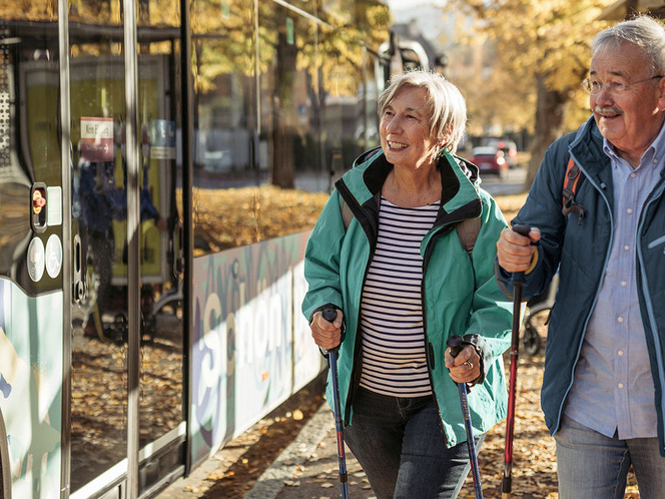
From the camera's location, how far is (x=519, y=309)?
11.0 ft

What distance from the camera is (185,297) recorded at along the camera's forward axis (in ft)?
17.5

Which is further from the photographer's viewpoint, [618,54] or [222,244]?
[222,244]

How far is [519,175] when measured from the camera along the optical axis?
56.9 metres

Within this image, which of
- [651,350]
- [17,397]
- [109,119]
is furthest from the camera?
[109,119]

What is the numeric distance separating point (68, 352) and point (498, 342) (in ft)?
5.19

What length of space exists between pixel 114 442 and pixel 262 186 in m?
2.32

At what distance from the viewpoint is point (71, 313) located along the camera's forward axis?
4246 mm

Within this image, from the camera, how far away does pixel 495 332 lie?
3.55 metres

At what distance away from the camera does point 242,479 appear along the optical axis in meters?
6.72

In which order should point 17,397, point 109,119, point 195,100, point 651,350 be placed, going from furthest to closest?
point 195,100
point 109,119
point 17,397
point 651,350

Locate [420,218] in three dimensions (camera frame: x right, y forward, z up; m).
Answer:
(0.27, 3.65, 0.10)

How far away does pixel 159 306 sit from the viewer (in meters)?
5.10

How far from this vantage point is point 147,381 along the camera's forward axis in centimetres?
501

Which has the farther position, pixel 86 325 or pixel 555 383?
pixel 86 325

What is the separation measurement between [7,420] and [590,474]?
72.4 inches

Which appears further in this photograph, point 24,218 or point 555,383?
point 24,218

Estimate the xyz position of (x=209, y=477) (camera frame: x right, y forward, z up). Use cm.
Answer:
(-70, 672, -129)

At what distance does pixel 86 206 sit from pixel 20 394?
82 centimetres

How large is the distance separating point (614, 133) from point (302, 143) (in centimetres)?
464

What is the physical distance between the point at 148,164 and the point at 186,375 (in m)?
1.01

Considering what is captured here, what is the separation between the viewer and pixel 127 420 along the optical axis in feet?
15.9

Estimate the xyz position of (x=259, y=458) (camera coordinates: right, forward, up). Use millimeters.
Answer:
(-443, 7223, -1278)
